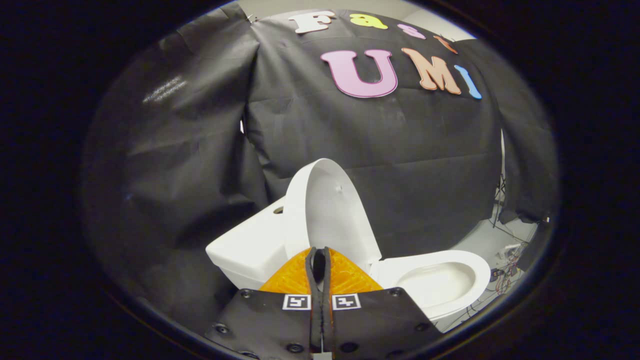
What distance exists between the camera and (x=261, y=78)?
494mm

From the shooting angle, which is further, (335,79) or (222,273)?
(335,79)

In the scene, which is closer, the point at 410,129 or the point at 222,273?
the point at 222,273

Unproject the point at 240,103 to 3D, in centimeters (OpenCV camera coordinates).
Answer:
(-27.8, -31.4, 42.4)

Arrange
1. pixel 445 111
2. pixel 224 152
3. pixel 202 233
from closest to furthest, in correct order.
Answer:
pixel 202 233, pixel 224 152, pixel 445 111

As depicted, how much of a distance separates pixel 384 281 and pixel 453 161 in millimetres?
648

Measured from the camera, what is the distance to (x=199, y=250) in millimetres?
217

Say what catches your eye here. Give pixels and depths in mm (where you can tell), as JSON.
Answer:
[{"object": "bowl", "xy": [435, 282], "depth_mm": 318}, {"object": "raised lid", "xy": [327, 209]}]

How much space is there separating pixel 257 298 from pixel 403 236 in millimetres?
758

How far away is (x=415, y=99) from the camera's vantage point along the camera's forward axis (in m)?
0.516

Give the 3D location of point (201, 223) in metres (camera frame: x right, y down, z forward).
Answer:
(-0.230, 0.080, 0.235)

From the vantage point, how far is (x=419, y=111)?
0.530 metres

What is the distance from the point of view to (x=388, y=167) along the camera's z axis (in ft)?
1.936

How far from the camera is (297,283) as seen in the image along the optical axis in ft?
0.271

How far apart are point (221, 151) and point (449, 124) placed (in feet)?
2.869

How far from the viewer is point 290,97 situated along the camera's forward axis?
52.6cm

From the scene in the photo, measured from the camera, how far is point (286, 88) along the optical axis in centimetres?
51.7

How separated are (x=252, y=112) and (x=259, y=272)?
60.7cm
